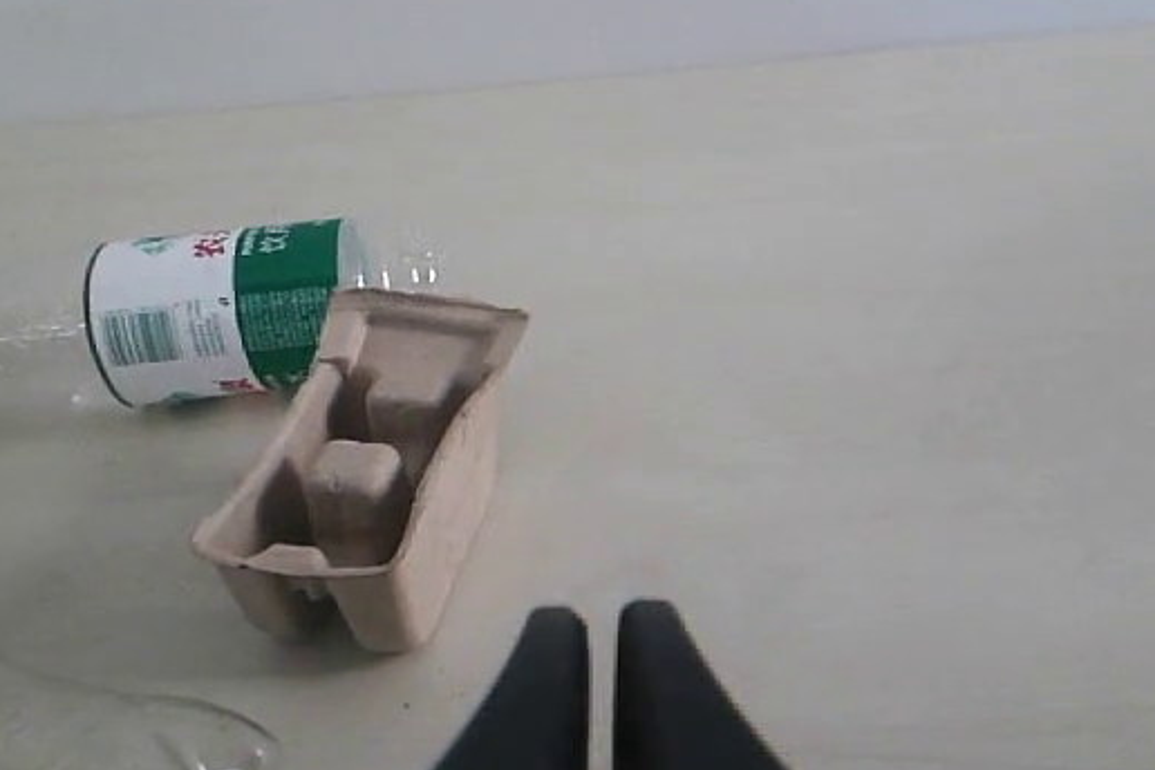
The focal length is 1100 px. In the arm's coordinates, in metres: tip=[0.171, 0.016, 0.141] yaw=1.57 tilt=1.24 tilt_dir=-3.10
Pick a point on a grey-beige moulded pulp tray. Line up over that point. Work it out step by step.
Grey-beige moulded pulp tray: at (374, 471)
Where the gripper would land: below the picture
Offset right in the picture: about -0.077 m
Offset up in the picture: about 0.165 m
Picture right, in the arm's axes = (cos(yaw), sin(yaw)) = (cos(1.57), sin(1.57)) = (0.001, 1.000)
Picture up, in the arm's axes = (-sin(yaw), cos(yaw)) = (-1.000, 0.001)
Move = offset right * picture right + offset up * picture up = -0.077 * (0.001, 1.000) + 0.165 * (-1.000, 0.001) = (-0.165, -0.077) m
Target = tip + move = (0.171, 0.016) + (-0.165, -0.077) = (0.006, -0.061) m
Length of the move = sqrt((-0.165)^2 + (-0.077)^2) = 0.182 m
Lined up before the move (within 0.02 m)? 0.182 >= 0.02, so no
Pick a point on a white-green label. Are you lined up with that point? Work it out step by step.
White-green label: at (204, 312)
Where the gripper would land: below the picture
Offset right in the picture: about -0.153 m
Offset up in the picture: about 0.255 m
Picture right, in the arm's axes = (cos(yaw), sin(yaw)) = (cos(1.57), sin(1.57)) = (0.001, 1.000)
Picture up, in the arm's axes = (-sin(yaw), cos(yaw)) = (-1.000, 0.001)
Move = offset right * picture right + offset up * picture up = -0.153 * (0.001, 1.000) + 0.255 * (-1.000, 0.001) = (-0.255, -0.153) m
Target = tip + move = (0.171, 0.016) + (-0.255, -0.153) = (-0.084, -0.137) m
Length of the move = sqrt((-0.255)^2 + (-0.153)^2) = 0.297 m
Lined up (within 0.02 m)? 0.297 >= 0.02, so no
